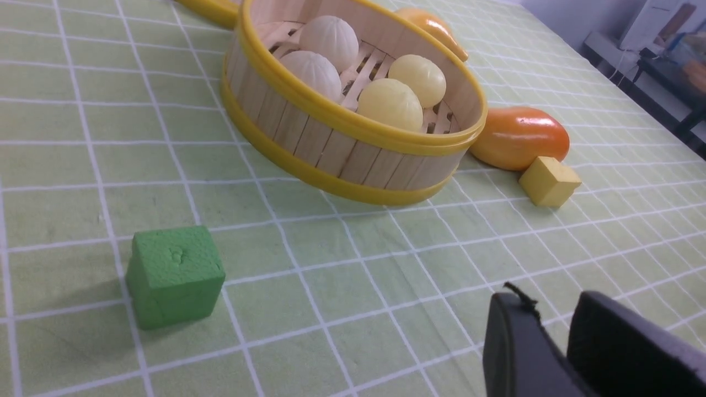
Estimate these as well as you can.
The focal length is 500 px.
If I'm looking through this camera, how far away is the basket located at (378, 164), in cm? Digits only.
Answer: 35.0
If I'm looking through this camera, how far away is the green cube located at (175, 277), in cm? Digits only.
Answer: 22.7
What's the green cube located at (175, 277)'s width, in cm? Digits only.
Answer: 4.8
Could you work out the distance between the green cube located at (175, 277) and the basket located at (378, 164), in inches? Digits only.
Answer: 6.6
